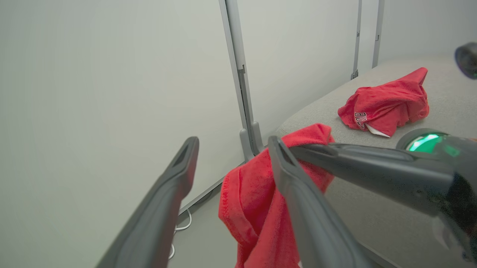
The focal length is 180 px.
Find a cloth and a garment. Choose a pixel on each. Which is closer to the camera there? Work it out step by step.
Cloth: pixel (385, 105), depth ~ 38.6 cm
Garment: pixel (254, 216), depth ~ 12.0 cm
Depths: 12.0 < 38.6
Answer: garment
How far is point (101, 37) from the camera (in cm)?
42.4
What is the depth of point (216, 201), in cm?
78.5
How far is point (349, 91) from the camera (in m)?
0.646
